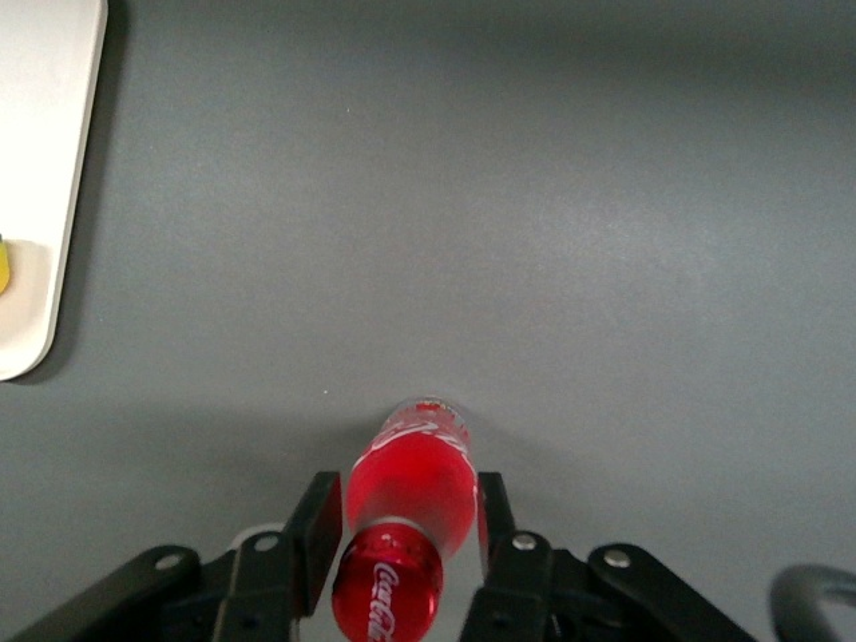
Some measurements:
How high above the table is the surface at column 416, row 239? 0.0 centimeters
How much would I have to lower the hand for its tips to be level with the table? 15.6 centimeters
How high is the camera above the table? 31.1 centimeters
